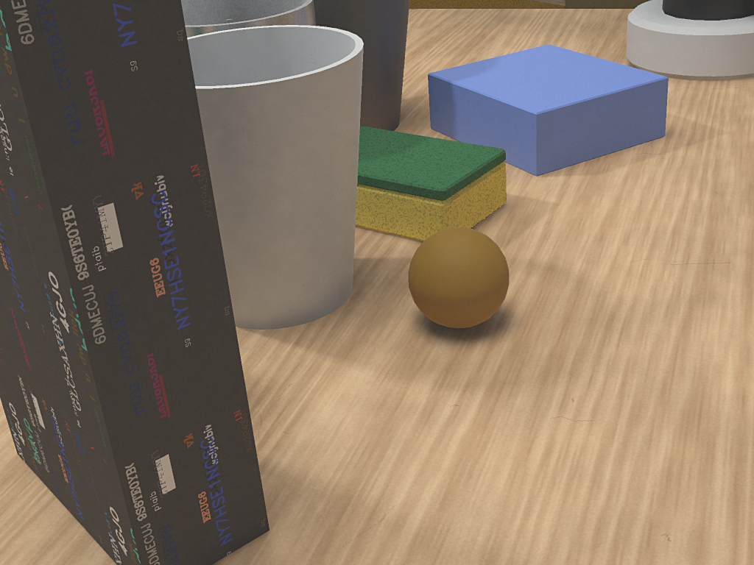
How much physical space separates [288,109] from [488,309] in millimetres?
107

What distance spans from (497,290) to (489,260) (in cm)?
1.2

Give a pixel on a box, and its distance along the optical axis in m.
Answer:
[548,107], 0.518 m

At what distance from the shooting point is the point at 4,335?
0.293 meters

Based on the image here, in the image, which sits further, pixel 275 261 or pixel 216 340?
pixel 275 261

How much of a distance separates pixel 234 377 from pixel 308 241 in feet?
0.415

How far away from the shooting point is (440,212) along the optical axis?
450 mm

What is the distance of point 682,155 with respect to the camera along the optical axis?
538 millimetres

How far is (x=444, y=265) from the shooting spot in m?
0.370

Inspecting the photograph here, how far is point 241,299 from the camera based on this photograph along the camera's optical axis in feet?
1.303

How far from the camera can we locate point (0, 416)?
362 millimetres

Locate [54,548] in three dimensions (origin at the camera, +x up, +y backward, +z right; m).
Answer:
(-0.080, -0.296, -0.097)

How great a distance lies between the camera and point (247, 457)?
0.917ft

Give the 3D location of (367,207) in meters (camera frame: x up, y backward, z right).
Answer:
(0.036, -0.476, -0.005)

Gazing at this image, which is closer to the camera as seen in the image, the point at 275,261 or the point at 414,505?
the point at 414,505

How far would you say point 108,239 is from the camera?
22.9cm

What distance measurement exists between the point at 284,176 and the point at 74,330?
144 mm

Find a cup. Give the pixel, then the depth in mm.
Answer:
[283,165], 363 mm

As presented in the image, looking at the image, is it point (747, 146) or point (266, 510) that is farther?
point (747, 146)
